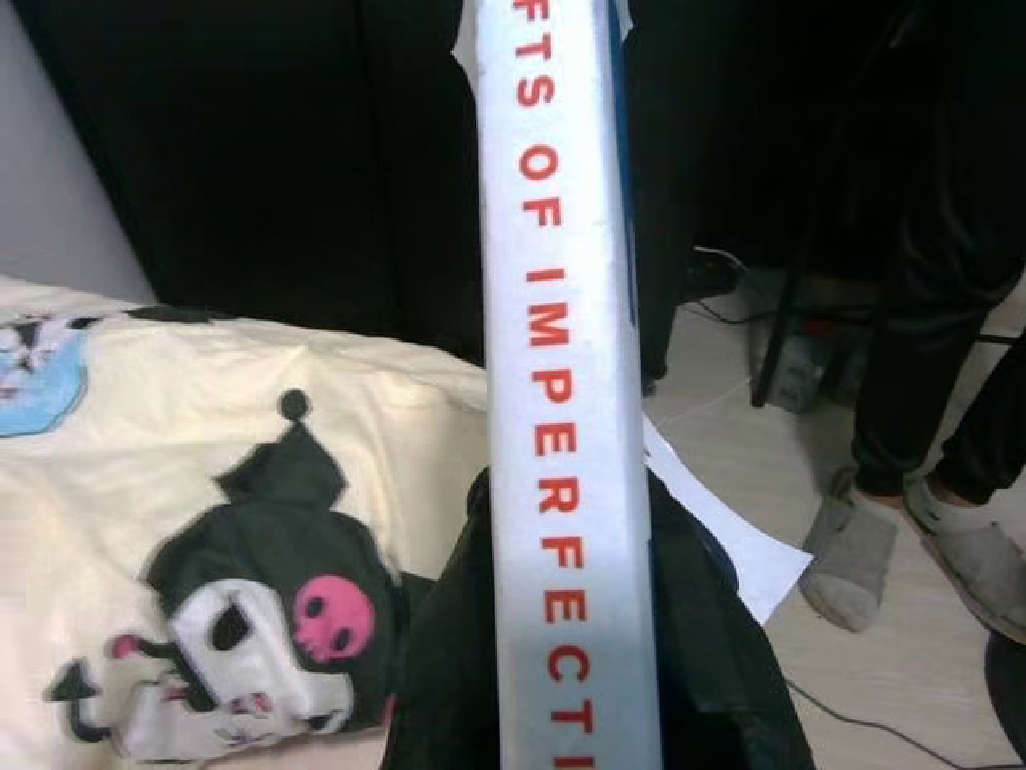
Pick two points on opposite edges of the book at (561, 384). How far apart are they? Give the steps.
Physical span ≈ 1.5 cm
Edges: (491, 388), (639, 381)
Span in the image = √((639 - 491)² + (388 - 381)²) = 148 px
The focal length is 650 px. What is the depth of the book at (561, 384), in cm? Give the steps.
Depth = focal length · physical span / span in the image = 650 · 1.5 / 148 = 6.6 cm
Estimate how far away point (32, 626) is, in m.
0.286
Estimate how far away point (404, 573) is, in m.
0.327
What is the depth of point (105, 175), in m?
1.002
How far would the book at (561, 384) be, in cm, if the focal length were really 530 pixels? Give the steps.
Depth = focal length · physical span / span in the image = 530 · 1.5 / 148 = 5.4 cm
